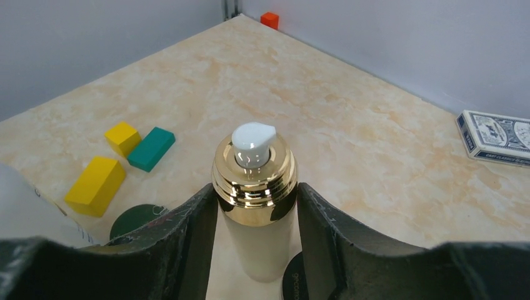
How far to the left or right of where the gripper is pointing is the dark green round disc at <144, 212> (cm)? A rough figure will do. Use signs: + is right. -11
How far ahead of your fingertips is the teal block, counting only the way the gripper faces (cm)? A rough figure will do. 9
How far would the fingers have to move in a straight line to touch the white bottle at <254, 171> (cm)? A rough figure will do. 3
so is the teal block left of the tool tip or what yes
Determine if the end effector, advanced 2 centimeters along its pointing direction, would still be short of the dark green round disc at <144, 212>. yes
